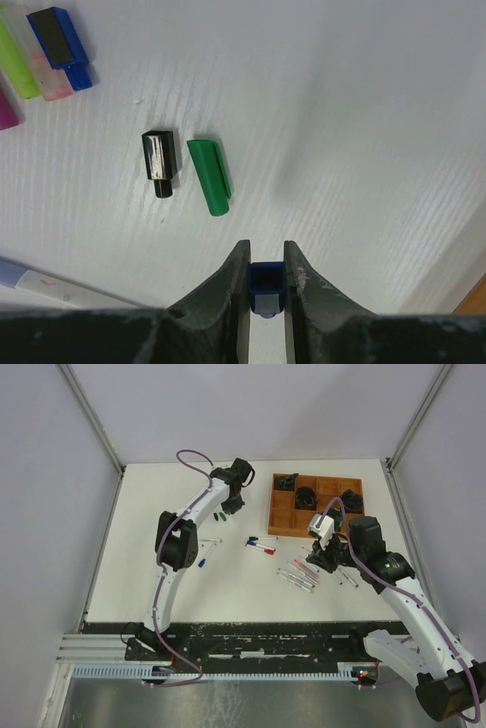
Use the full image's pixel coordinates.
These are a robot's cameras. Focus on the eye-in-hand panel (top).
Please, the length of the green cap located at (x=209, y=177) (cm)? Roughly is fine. 4 cm
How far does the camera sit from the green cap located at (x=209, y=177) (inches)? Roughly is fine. 7 in
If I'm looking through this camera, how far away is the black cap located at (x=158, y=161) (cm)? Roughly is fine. 17 cm
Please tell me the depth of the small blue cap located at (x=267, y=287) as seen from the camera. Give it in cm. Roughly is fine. 12 cm
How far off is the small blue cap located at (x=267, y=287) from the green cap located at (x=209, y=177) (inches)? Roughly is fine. 3 in
